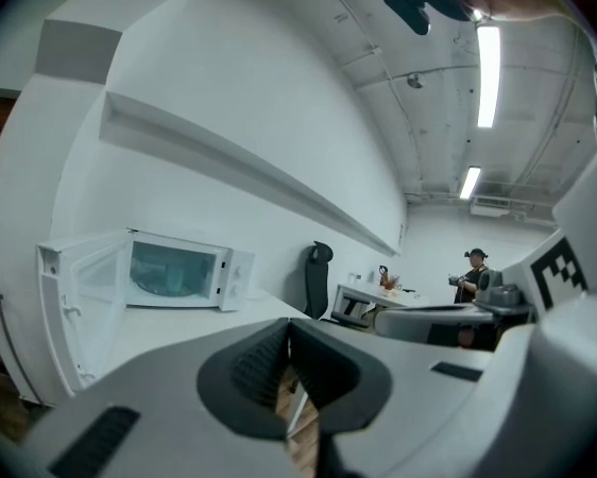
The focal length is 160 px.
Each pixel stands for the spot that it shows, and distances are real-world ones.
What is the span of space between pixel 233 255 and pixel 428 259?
4.509m

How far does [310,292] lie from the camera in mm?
1070

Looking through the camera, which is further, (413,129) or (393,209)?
(393,209)

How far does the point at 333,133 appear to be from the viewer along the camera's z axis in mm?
1143

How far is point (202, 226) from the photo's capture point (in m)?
0.712

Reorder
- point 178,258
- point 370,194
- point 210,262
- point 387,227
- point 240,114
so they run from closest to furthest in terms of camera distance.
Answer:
point 178,258, point 210,262, point 240,114, point 370,194, point 387,227

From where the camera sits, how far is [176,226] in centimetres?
62.3

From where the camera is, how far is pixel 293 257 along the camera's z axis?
1204 millimetres

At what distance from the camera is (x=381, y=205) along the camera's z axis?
218.1 centimetres

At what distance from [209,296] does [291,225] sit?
2.469ft

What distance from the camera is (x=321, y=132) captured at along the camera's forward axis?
3.404 feet

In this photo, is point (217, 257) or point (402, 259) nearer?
point (217, 257)

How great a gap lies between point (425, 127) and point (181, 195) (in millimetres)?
3118

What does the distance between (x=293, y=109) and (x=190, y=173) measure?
0.711 metres

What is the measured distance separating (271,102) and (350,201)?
102.8 centimetres

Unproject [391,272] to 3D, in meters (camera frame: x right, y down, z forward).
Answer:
(2.344, 0.839, 3.692)

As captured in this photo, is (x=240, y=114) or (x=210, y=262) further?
(x=240, y=114)

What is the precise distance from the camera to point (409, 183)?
3.092 metres

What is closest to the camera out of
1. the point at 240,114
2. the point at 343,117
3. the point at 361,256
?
the point at 240,114

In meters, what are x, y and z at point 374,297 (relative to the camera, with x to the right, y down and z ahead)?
(0.712, 0.550, 1.374)

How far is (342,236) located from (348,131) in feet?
3.495

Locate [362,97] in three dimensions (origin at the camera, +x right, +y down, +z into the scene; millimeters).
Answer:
(820, -1777, 1550)

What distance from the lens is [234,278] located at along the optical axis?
54.7 cm
